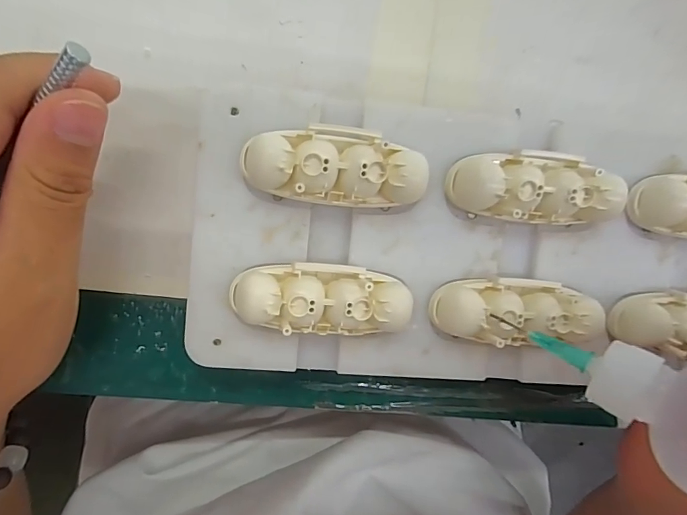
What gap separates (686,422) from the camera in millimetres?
116

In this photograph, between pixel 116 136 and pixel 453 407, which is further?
pixel 453 407

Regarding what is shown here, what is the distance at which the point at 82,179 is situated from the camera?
0.108 meters

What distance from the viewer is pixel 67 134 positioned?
0.101 metres

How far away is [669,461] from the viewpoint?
117 mm

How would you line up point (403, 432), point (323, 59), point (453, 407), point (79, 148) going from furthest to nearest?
point (403, 432)
point (453, 407)
point (323, 59)
point (79, 148)

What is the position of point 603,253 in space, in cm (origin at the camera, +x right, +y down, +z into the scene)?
(10.0, -0.2, 17.9)

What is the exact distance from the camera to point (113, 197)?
0.500ft

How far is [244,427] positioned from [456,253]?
0.530 feet

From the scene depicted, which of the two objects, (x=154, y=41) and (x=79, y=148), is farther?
(x=154, y=41)

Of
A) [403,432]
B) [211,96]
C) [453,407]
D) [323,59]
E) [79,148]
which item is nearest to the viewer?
[79,148]

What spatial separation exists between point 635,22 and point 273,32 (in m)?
0.154

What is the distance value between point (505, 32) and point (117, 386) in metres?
0.211

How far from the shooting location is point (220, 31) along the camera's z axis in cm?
15.8

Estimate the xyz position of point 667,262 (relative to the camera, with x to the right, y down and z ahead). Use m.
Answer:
(0.128, 0.002, 0.187)

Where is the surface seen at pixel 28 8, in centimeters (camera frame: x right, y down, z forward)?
(-11.2, -8.9, 14.2)

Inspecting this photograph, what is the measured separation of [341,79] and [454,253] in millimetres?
81

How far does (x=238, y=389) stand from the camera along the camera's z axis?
17.2 cm

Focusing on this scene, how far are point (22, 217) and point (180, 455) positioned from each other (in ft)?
0.598

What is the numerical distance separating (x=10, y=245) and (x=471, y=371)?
6.25 inches

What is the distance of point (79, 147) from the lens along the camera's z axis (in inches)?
4.13

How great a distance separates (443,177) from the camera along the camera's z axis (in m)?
0.161

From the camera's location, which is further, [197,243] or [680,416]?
[197,243]
